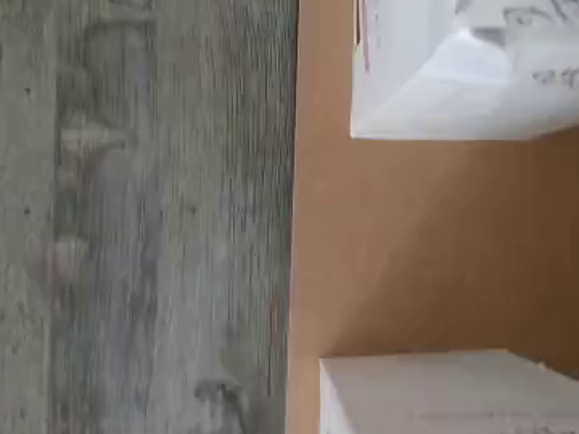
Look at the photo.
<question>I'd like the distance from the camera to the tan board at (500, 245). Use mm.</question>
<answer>approx. 337mm</answer>
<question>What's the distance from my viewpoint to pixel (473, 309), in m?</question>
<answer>approx. 0.336m</answer>
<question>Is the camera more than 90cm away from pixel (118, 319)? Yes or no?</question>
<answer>no</answer>
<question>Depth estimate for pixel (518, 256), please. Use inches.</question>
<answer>approx. 13.2in</answer>
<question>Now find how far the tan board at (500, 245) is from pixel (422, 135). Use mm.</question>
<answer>approx. 50mm</answer>
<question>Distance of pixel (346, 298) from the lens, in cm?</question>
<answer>approx. 33.7cm</answer>
